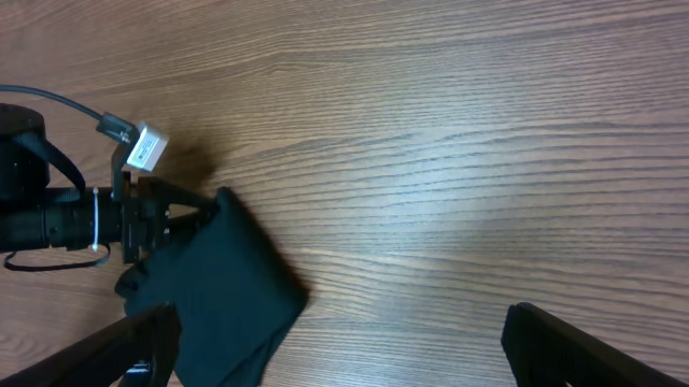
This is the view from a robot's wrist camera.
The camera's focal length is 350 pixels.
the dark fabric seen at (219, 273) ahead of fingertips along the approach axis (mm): 248
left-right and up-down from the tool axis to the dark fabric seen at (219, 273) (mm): left: 140 / down: 177
